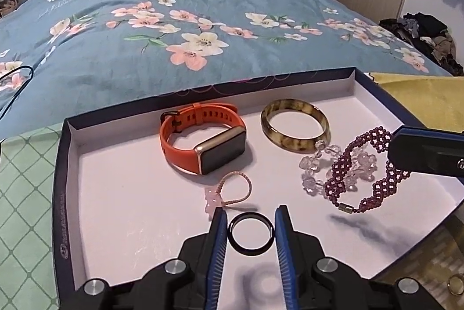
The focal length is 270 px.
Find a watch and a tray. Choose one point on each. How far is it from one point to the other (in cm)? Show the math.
Watch: pixel (214, 152), depth ≈ 18.5 cm
Tray: pixel (126, 210), depth ≈ 16.5 cm
Difference in the image plane ≈ 7.0 cm
Depth difference = 18.5 − 16.5 = 2.0 cm
Distance = √(difference in the image plane² + depth difference²) = √(7.0² + 2.0²) = 7.3 cm
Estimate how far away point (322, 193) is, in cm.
19.2
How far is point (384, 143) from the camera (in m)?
0.140
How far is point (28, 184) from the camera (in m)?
0.164
